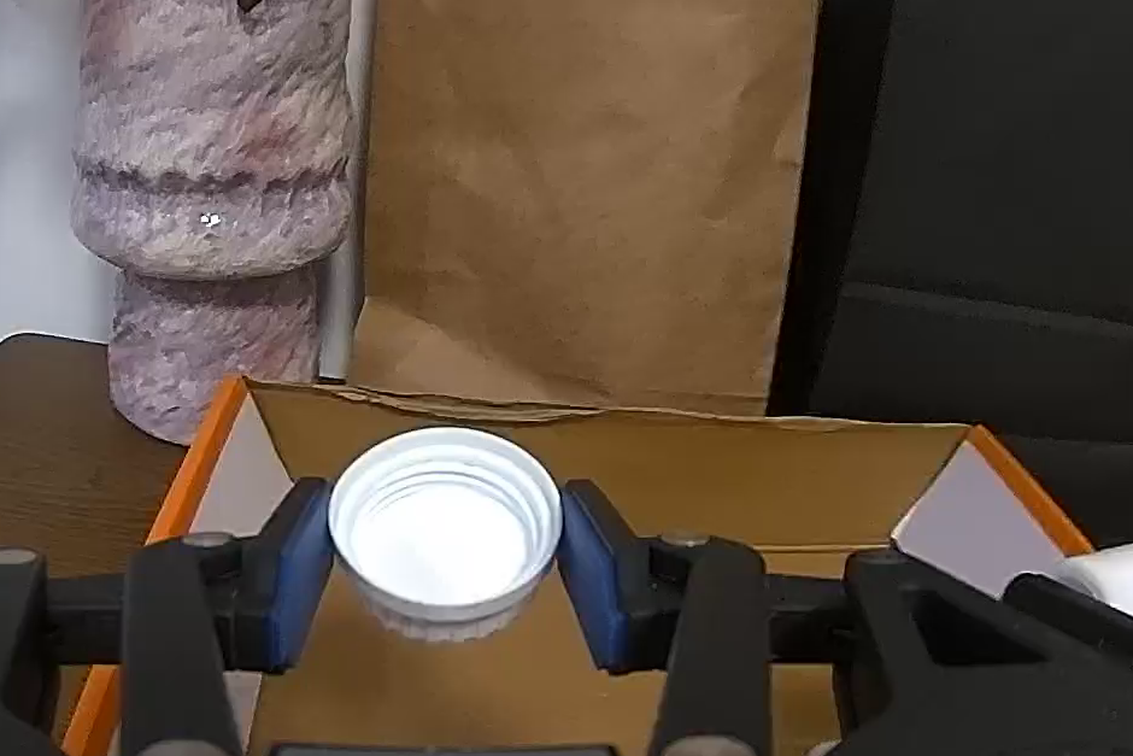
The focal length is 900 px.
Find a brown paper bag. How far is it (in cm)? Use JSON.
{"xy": [591, 86], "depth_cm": 38.9}
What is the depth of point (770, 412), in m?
0.419
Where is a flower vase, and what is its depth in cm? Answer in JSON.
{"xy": [216, 118], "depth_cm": 34.6}
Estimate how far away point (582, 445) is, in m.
0.359
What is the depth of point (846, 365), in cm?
36.4
